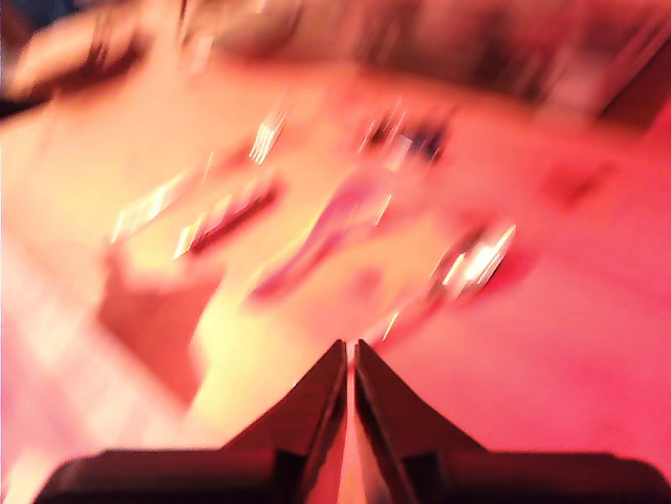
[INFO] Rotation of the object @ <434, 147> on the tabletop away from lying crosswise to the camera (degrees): 62°
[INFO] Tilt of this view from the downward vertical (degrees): 43°
